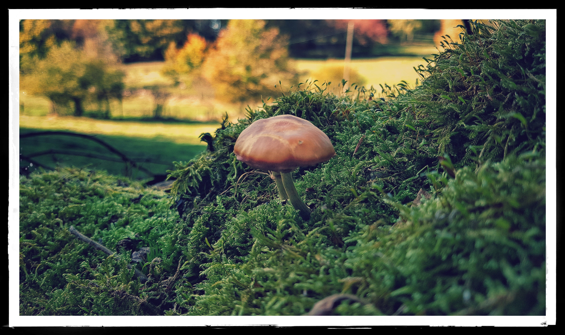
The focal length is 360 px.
In the real world, how wide is the mushroom? 1.4in
